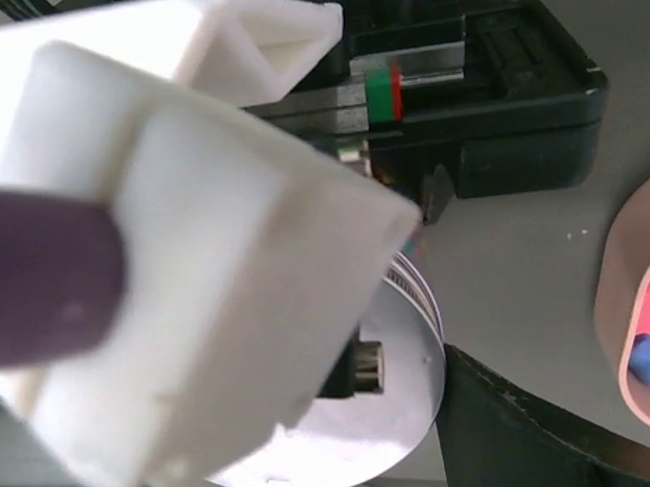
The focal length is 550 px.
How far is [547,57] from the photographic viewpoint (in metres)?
0.095

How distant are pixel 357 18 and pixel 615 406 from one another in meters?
0.224

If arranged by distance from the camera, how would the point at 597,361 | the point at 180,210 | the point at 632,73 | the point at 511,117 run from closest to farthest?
the point at 180,210 < the point at 511,117 < the point at 632,73 < the point at 597,361

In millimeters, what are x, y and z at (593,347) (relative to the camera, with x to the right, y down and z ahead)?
(112, 44, 232)

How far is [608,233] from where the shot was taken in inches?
8.18

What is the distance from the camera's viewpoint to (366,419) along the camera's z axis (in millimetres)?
128

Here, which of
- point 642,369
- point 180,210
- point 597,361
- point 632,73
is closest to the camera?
point 180,210

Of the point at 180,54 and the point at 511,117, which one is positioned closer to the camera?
the point at 180,54

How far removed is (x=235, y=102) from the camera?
61 millimetres

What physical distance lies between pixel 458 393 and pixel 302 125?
7.1cm

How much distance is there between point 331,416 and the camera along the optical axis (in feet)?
0.421

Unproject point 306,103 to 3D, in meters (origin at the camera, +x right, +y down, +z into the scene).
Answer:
(-0.003, -0.024, 0.094)

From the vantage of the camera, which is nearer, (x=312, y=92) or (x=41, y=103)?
(x=41, y=103)

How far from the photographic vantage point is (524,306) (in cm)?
22.6

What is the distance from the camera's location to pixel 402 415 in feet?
0.419

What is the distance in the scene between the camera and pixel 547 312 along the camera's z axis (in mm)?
226

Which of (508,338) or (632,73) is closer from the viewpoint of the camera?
(632,73)

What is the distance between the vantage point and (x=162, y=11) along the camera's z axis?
48 millimetres

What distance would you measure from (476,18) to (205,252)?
9.2cm

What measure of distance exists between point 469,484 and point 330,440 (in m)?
0.034

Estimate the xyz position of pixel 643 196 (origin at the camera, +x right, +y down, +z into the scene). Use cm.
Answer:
(10.7, -1.5, 19.0)

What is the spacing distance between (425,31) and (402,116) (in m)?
0.015
